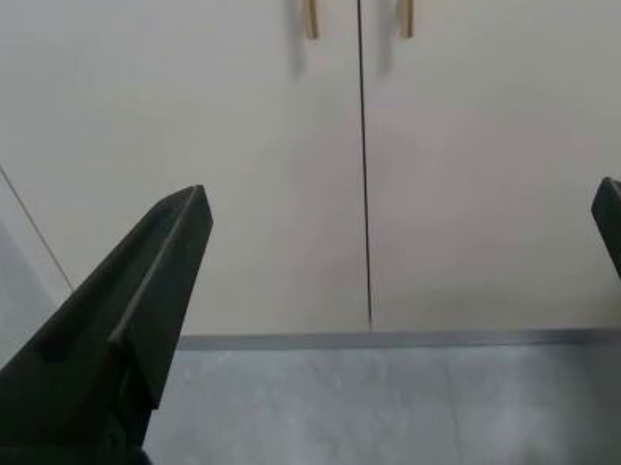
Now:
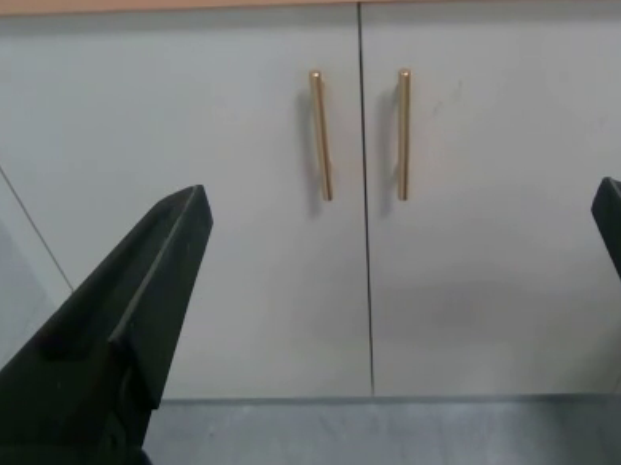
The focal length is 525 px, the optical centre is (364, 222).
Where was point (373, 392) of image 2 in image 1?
[370, 327]
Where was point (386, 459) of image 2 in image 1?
[386, 409]
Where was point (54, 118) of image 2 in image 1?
out of view
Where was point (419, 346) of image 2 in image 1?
[425, 261]
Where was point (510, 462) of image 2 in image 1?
[527, 411]
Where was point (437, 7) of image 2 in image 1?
out of view
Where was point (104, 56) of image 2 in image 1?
out of view
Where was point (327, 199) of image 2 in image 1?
[312, 39]
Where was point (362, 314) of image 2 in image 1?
[357, 216]
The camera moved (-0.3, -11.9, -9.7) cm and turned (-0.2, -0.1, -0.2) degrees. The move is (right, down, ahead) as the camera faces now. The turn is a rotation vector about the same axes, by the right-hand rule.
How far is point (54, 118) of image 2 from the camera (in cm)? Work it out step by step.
Match in image 1: out of view, so can't triangulate
Depth ≈ 45.1 cm
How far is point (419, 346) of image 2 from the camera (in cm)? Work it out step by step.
Match in image 1: (425, 261)
Lens distortion: small
With the camera's turn undone = (425, 261) rotated by (0.2, 0.1, 0.2) degrees = (426, 259)
Parallax in y = 259 - 346 = -87 px
Pixels from centre = 259 - 222 = 37 px
Depth = (focal length × move down - pixels from centre × move ahead) / parallax = (525 × (-11.9) - 37 × (-9.7)) / (-87) = (-6247.5 - (-358.9)) / (-87) = -5888.6 / (-87) = 67.7 cm
